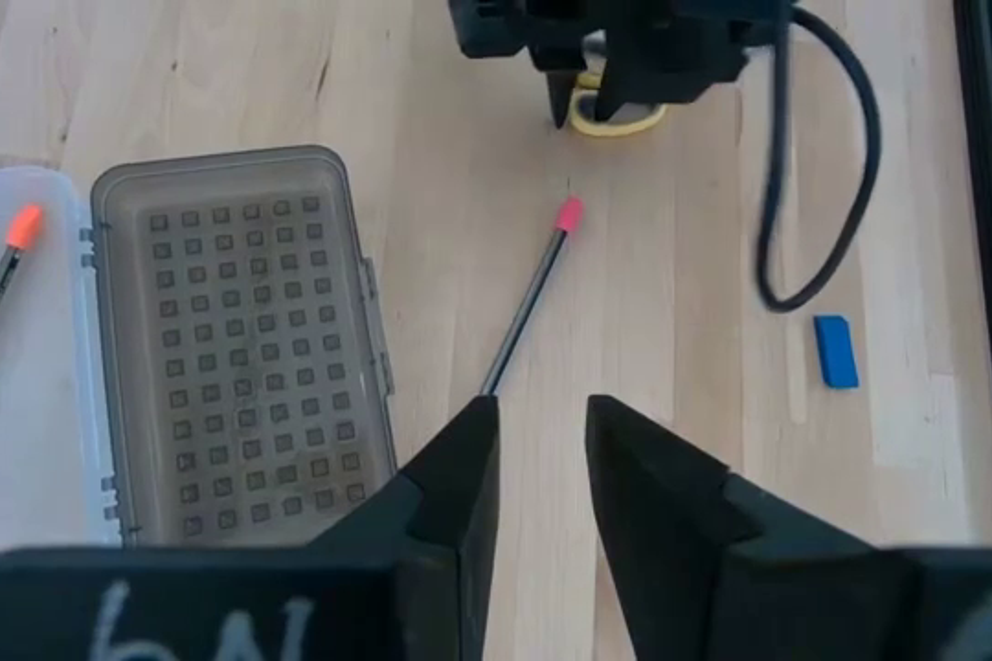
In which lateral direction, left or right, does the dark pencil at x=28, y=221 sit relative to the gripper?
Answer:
Left
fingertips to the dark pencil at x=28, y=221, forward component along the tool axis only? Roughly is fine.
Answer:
9 inches
